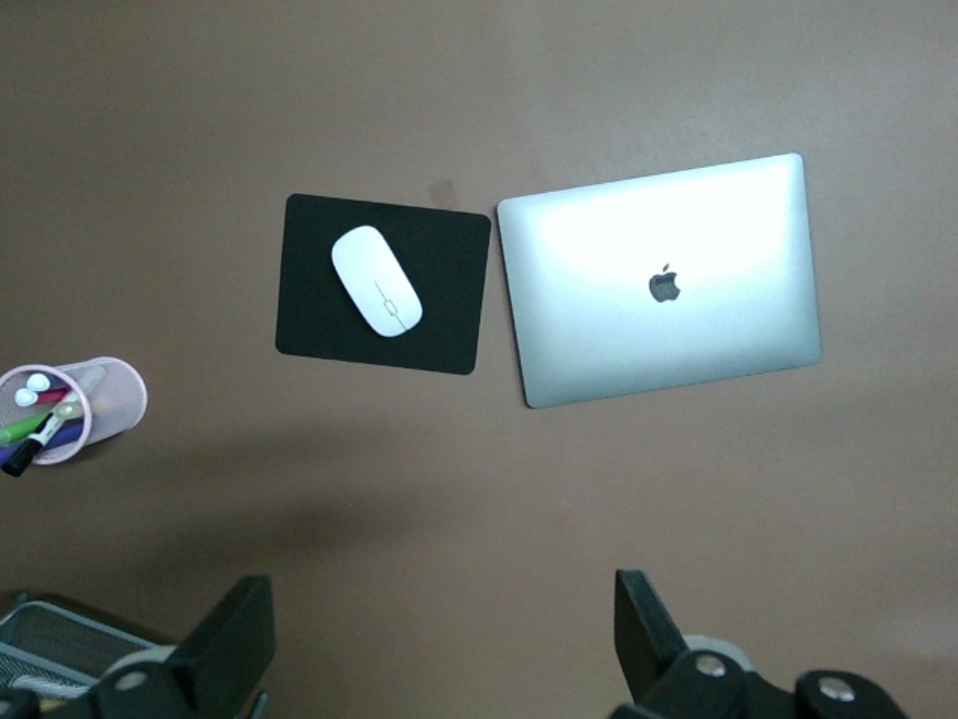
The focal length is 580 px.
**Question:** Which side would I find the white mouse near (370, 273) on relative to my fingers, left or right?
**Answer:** Left

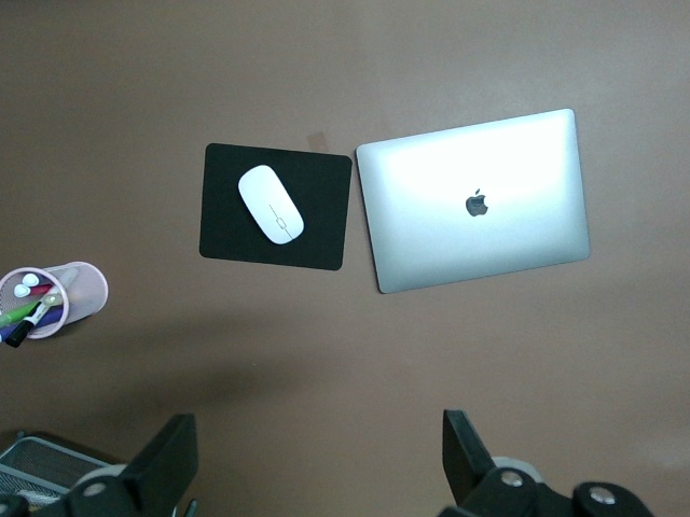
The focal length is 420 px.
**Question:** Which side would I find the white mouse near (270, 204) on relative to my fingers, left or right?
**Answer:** Left

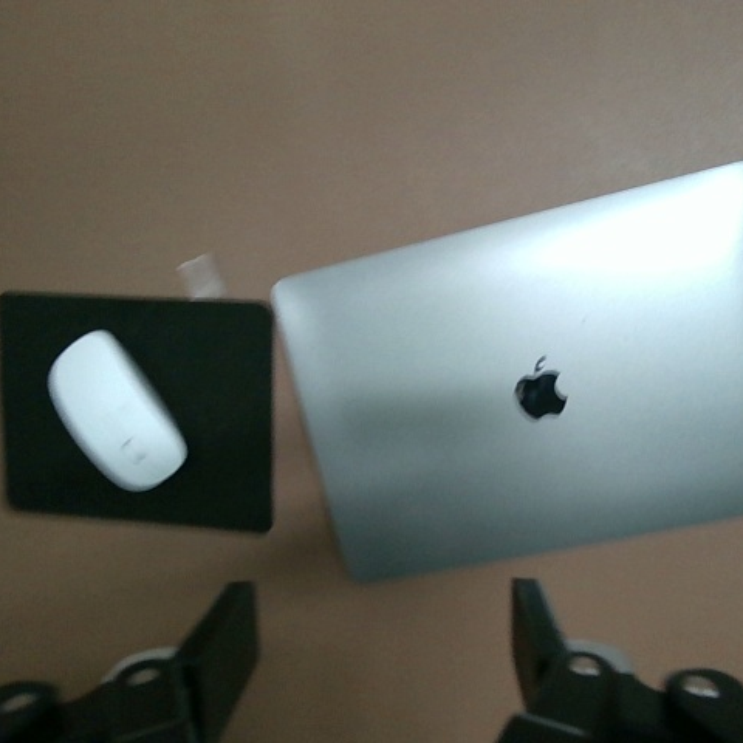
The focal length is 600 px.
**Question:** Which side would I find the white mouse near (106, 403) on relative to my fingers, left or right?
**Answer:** Left

